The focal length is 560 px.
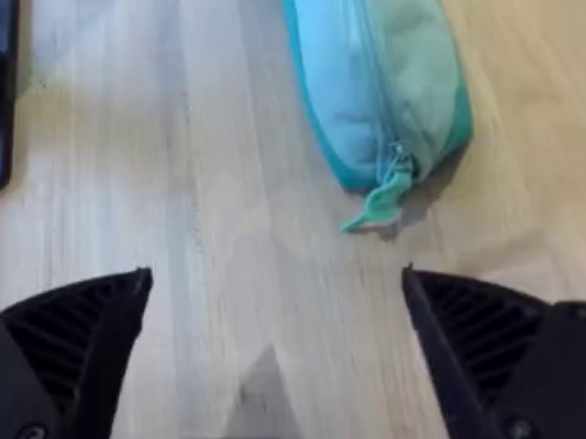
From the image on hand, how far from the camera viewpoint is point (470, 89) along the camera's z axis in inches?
12.46

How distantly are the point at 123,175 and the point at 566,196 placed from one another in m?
0.267

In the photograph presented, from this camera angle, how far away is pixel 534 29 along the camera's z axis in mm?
316

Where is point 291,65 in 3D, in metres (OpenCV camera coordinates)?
(-0.001, -0.099, 0.362)

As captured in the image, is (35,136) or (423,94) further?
(35,136)

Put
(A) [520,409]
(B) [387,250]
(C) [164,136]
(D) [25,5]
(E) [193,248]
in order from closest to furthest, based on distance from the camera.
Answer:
(A) [520,409]
(B) [387,250]
(E) [193,248]
(C) [164,136]
(D) [25,5]

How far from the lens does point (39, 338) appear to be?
139mm

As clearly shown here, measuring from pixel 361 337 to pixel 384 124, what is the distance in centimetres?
10.9

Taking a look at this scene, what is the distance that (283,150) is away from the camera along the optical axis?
0.342 meters

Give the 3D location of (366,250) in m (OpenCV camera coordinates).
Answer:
(0.039, 0.017, 0.303)

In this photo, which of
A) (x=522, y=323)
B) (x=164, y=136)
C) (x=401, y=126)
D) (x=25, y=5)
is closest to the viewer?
(x=522, y=323)

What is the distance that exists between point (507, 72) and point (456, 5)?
57 millimetres

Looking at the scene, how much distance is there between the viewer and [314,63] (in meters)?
0.287

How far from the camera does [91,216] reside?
1.219 ft

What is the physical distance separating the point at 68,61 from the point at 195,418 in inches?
11.57

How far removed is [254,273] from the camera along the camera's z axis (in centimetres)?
31.9

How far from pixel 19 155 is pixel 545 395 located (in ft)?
1.327

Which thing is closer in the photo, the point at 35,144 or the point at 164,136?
the point at 164,136

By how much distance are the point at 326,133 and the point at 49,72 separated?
263 mm

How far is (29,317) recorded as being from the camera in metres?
0.147

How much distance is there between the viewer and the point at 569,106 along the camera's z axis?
295 mm

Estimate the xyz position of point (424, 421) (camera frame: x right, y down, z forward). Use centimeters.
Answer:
(6.2, 9.5, 26.4)

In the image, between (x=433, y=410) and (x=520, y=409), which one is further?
(x=433, y=410)
